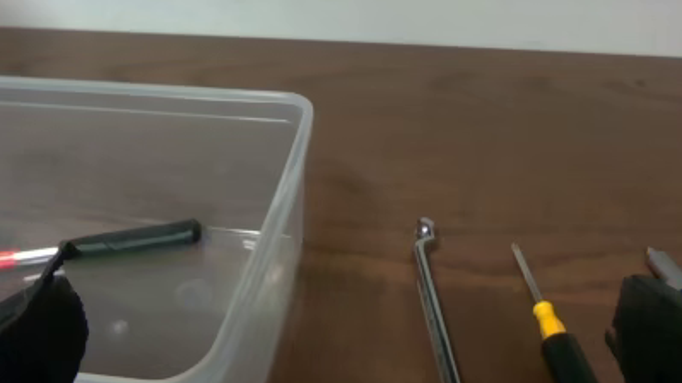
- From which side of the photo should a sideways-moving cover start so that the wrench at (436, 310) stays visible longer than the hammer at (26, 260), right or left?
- Left
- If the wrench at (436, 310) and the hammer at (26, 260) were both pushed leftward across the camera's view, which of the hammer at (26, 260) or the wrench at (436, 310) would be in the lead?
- The hammer
